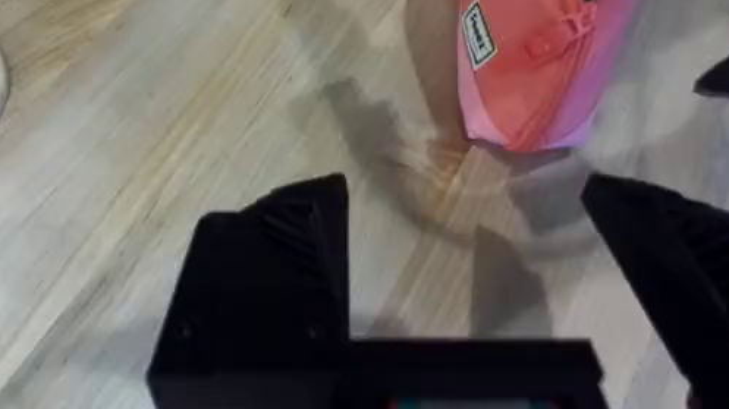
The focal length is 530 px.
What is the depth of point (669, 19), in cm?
38.6
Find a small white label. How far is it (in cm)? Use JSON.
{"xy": [475, 32], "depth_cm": 31.5}
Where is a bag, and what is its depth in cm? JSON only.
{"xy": [541, 34], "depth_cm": 27.0}
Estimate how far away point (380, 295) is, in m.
0.291
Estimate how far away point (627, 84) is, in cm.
36.1
